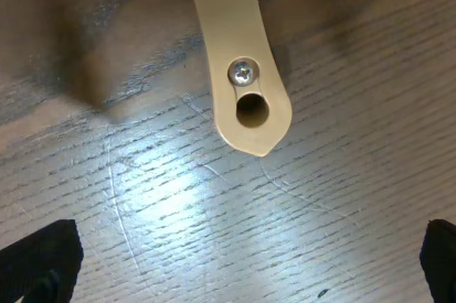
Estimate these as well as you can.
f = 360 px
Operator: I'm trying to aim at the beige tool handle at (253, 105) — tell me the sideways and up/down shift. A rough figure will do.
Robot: 0.00m to the right; 0.03m up
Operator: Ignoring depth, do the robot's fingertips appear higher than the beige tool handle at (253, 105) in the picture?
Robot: no
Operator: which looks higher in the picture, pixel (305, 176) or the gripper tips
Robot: pixel (305, 176)
